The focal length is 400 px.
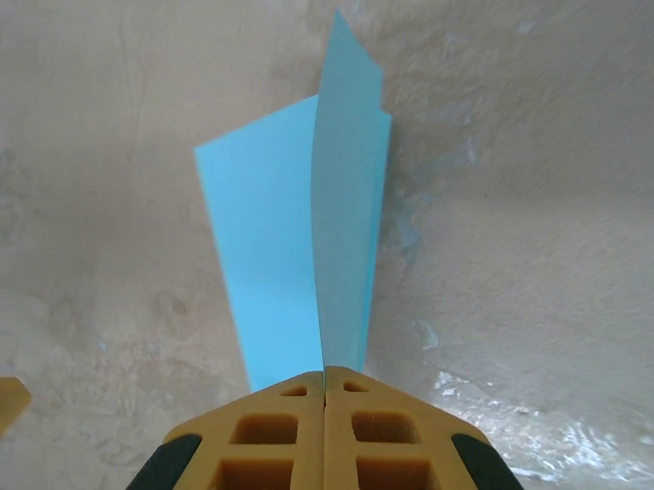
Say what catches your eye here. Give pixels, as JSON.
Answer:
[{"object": "paper plane", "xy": [307, 254]}]

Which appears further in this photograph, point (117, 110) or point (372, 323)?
point (117, 110)

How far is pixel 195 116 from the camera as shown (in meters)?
0.22

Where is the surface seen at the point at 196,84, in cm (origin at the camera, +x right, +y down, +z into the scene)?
(-6.8, -8.4, 21.3)

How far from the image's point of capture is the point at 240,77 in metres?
0.20

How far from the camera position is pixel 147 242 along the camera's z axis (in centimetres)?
24.2

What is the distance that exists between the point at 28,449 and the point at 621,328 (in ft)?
1.39

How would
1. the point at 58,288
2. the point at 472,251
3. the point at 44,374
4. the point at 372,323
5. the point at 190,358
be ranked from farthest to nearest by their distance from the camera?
the point at 44,374 > the point at 58,288 > the point at 190,358 > the point at 372,323 > the point at 472,251

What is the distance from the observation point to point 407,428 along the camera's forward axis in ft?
0.23

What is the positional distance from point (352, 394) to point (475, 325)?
104 millimetres

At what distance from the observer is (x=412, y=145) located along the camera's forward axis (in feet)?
0.55

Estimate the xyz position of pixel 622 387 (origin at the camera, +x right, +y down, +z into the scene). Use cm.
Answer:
(10.8, 5.2, 14.4)

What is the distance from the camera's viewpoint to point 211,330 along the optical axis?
227mm

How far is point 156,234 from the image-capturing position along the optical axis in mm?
238

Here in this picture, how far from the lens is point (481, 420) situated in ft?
0.55

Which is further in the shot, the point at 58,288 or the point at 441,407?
the point at 58,288

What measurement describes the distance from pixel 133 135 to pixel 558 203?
0.23m

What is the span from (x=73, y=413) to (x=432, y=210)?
11.87 inches
